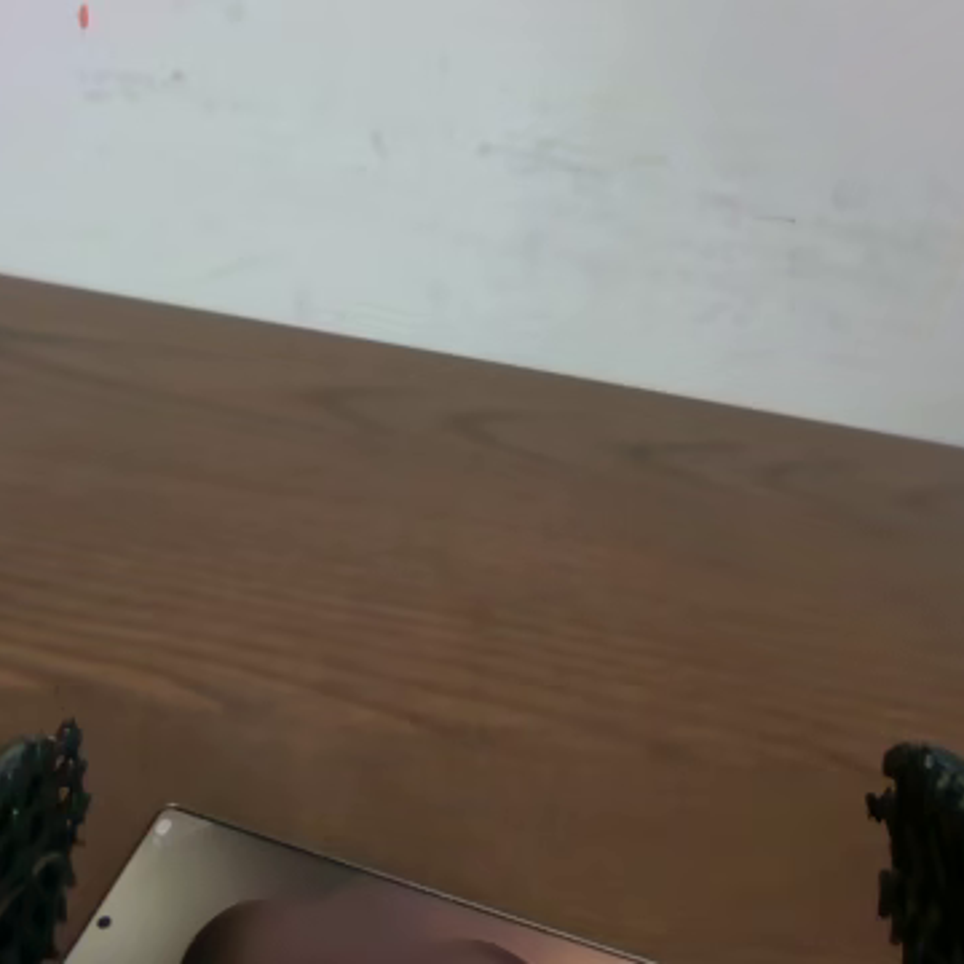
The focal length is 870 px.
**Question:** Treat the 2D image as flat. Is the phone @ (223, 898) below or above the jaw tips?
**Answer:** below

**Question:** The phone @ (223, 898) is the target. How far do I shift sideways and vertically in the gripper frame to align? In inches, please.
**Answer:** left: 3.0, down: 5.4

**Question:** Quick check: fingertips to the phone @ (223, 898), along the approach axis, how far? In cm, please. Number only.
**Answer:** 9.4

